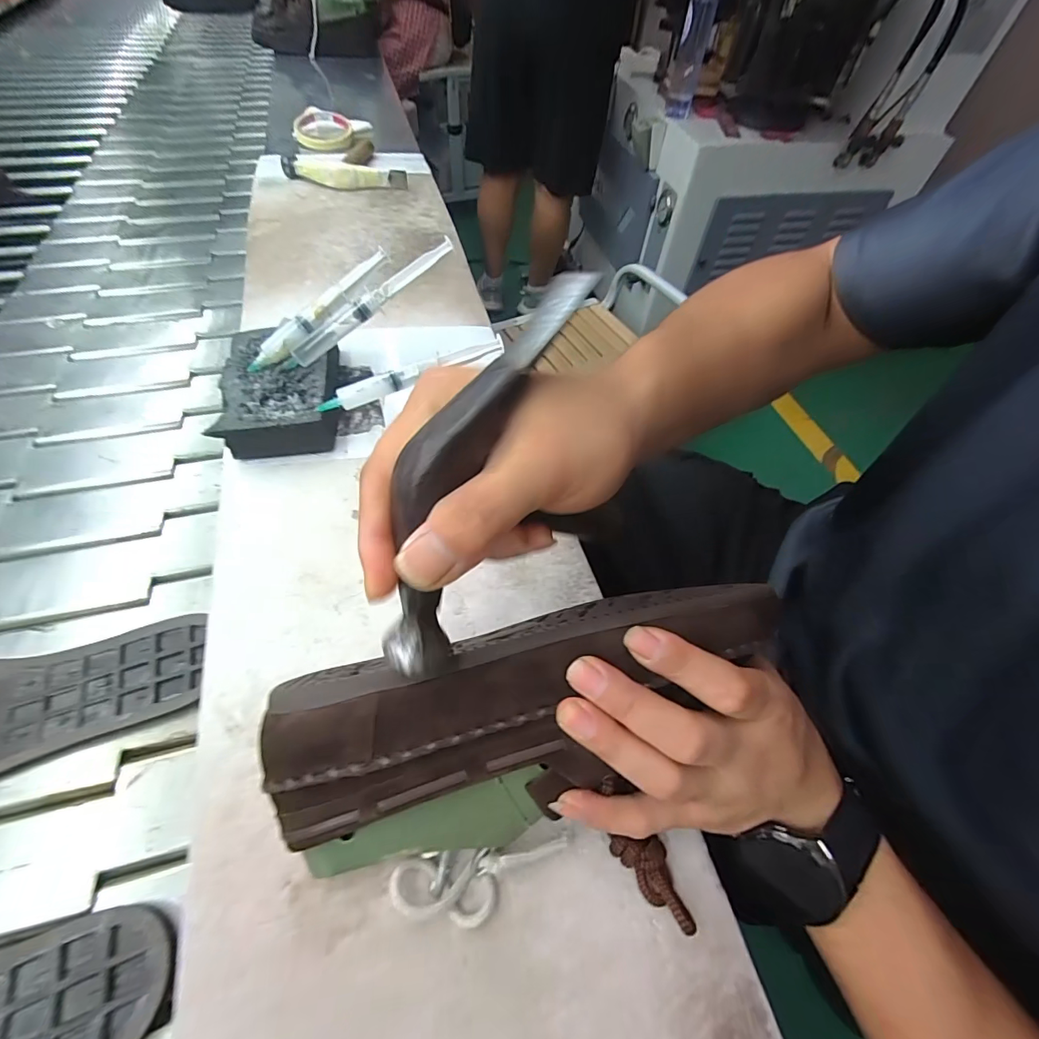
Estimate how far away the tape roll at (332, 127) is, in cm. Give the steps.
Edge pixels: (297, 116), (371, 136)
Actual size across the line of sight ≈ 13.7 cm
Size in pixels = √((371 − 297)² + (136 − 116)²) = 77 px
Focal length ≈ 450 px
Distance = focal length × actual size / size in pixels = 450 × 13.7 / 77 = 80.1 cm
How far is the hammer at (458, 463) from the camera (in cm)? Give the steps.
Edge pixels: (598, 275), (402, 675)
Actual size across the line of sight ≈ 16.9 cm
Size in pixels = √((598 − 402)² + (675 − 275)²) = 445 px
Distance = focal length × actual size / size in pixels = 450 × 16.9 / 445 = 17.1 cm
